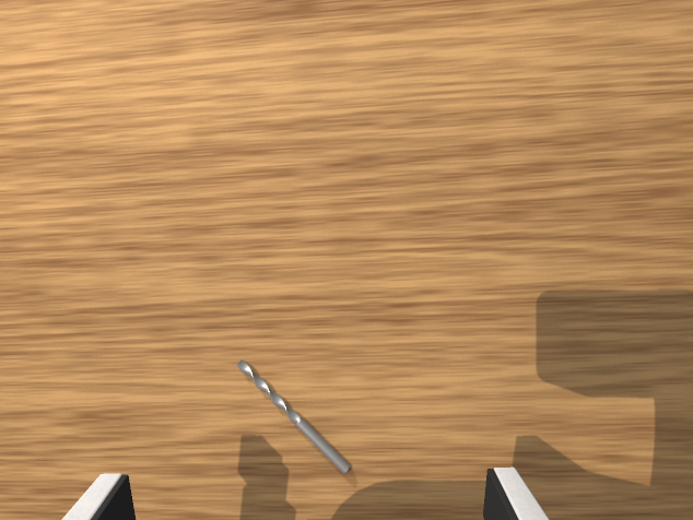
Q1. Checking: how far is the spot at pixel <226, 399> from my camera right now?
A1. 163 mm

Q2. From this vantage point, how far off is the spot at pixel <154, 494>?
A2. 167 mm

Q3. Quick check: how far is the spot at pixel <680, 346> from the spot at pixel <226, 399>?
A3. 180 mm

Q4. So how far away from us is the spot at pixel <356, 212> in this picture?
A4. 158 mm

Q5. Estimate depth: the spot at pixel <680, 346>.
A5. 150 mm

Q6. Please verify whether the lens is less than 70 mm from the spot at pixel <53, 23>.
A6. No

Q7. If you measured straight from the spot at pixel <154, 494> to the spot at pixel <520, 365> with a ruler, what would you get?
A7. 162 mm

